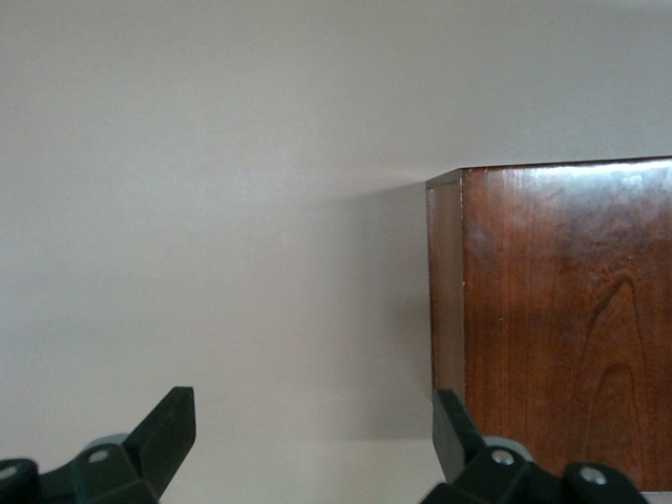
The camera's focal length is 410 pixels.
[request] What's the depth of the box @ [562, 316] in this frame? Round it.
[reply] 40 cm.
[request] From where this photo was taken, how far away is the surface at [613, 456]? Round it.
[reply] 42 cm.
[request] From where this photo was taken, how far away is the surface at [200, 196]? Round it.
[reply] 62 cm.
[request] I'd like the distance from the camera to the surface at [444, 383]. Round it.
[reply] Estimated at 53 cm.
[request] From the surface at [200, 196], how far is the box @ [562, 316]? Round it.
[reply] About 51 cm, straight-line.
